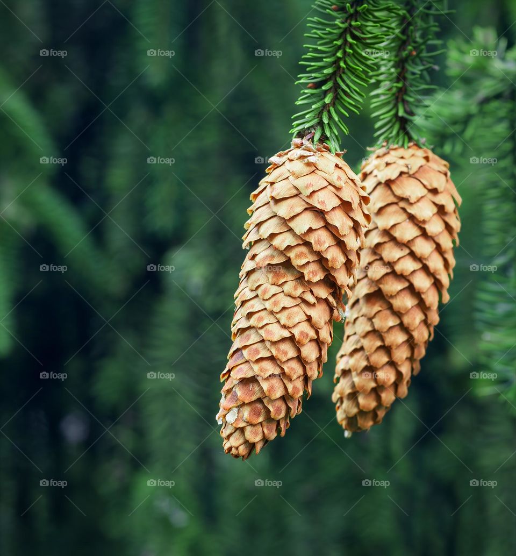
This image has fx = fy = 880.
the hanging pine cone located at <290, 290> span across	0.040 m
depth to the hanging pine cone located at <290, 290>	0.335 m
